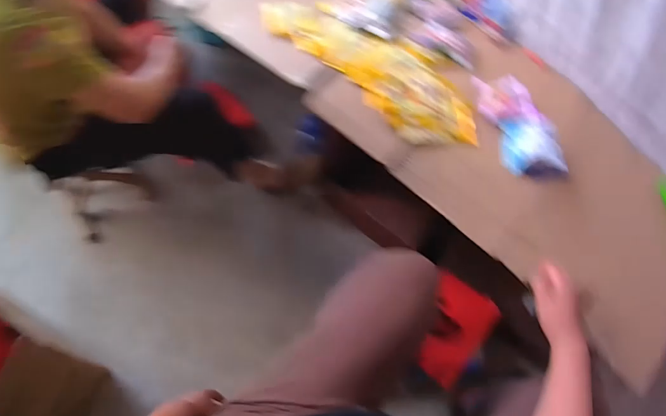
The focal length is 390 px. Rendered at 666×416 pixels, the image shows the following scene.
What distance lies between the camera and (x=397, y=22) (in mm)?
905

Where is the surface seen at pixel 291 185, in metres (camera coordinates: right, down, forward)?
(-0.117, -0.062, 1.101)

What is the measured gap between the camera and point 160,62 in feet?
2.65

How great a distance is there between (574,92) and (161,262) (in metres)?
1.26

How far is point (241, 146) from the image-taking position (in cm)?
97.2

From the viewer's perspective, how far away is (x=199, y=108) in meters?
0.88

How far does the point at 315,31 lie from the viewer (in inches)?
34.33

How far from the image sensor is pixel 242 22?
0.89 metres

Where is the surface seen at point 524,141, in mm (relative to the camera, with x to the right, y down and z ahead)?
(404, -126, 743)

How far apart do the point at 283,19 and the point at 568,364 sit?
941 mm

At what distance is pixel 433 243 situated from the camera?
3.416 feet

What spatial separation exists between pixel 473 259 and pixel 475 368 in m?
0.30

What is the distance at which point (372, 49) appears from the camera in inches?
33.69

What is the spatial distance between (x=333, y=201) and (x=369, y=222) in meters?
0.12

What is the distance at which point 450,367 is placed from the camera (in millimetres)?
858

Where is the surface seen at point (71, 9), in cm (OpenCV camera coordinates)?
(-57.5, -42.3, 63.5)
